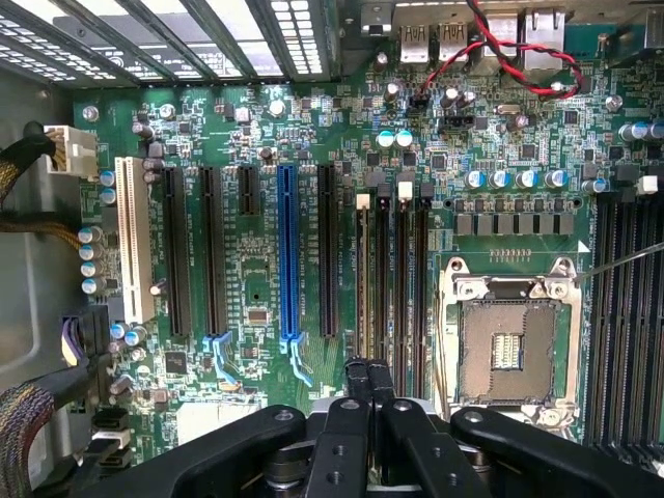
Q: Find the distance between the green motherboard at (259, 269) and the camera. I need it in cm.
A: Roughly 22.1 cm from the viewpoint.
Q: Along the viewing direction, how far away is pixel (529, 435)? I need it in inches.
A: Pixel (529, 435) sits about 3.7 in away.
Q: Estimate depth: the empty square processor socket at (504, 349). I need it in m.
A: 0.218 m, roughly.
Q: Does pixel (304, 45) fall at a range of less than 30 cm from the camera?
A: yes
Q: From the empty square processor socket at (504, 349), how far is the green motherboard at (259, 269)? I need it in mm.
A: Somewhere around 138 mm.
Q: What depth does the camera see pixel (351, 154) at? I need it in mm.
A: Approximately 212 mm.
